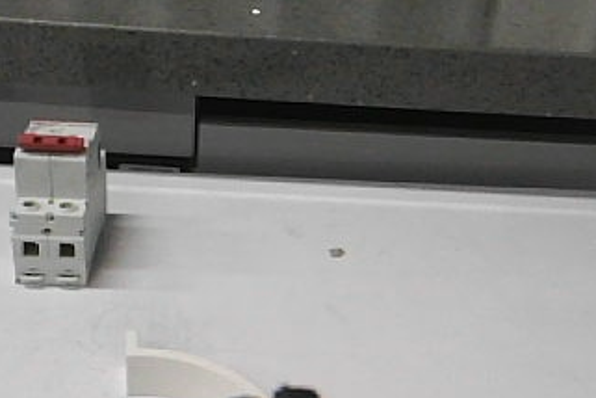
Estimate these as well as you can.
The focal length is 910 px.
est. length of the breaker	0.083m
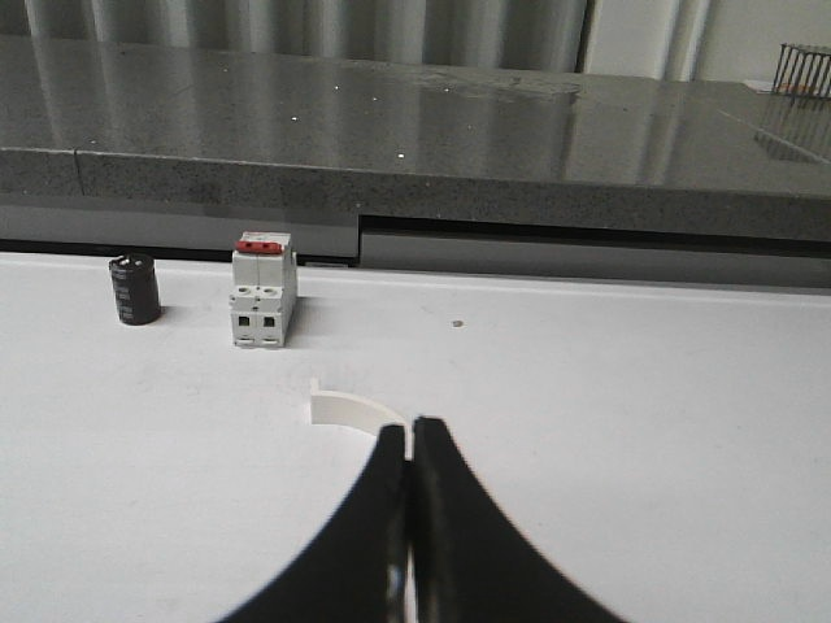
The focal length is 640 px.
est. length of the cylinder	0.051m
